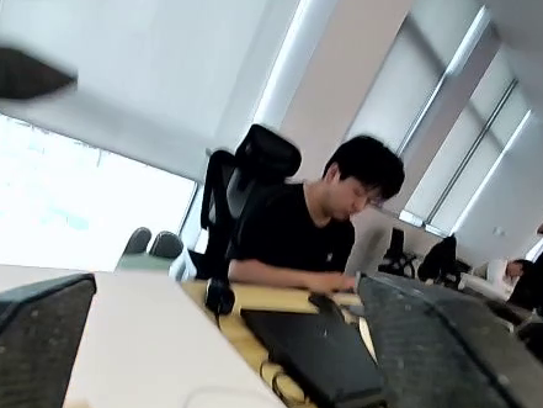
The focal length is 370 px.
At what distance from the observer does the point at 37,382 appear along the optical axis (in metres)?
0.064

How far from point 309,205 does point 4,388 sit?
1.161 m

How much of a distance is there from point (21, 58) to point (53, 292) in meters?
0.162

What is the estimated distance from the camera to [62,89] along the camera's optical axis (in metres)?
0.195

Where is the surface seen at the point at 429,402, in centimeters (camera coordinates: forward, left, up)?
(6.8, -2.9, -3.6)

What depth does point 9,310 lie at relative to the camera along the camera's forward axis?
61 mm

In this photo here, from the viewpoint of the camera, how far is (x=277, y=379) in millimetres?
554

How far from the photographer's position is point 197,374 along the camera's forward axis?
46.4cm

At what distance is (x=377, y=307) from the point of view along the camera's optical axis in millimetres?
91

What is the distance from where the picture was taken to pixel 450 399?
0.207ft

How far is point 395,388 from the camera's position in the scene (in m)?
0.079

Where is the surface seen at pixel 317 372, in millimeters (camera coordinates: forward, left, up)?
(582, -74, -270)

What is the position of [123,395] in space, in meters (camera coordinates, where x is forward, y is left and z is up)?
(0.373, 0.162, -0.209)

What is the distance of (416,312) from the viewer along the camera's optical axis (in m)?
0.074

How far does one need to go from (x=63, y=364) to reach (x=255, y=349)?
22.48 inches
